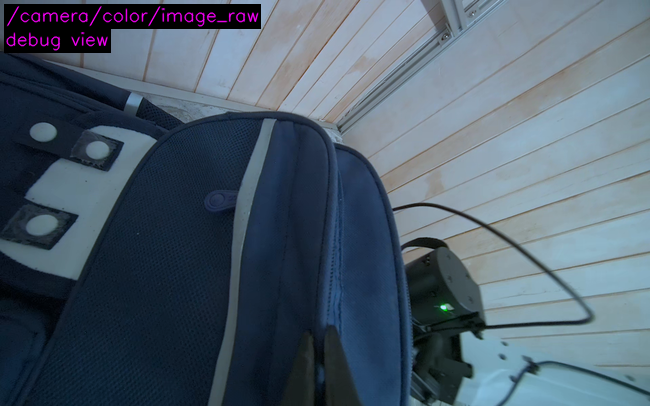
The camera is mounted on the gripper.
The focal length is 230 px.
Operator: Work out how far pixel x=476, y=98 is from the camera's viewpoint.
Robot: About 57.6 cm
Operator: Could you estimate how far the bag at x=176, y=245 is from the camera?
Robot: About 13.6 cm
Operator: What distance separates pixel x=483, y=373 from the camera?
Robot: About 23.5 cm
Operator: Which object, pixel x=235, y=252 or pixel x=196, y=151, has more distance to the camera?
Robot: Pixel x=196, y=151
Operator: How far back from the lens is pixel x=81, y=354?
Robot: About 11.1 cm
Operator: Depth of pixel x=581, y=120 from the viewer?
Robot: About 47.9 cm
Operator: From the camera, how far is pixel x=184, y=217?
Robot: About 14.3 cm
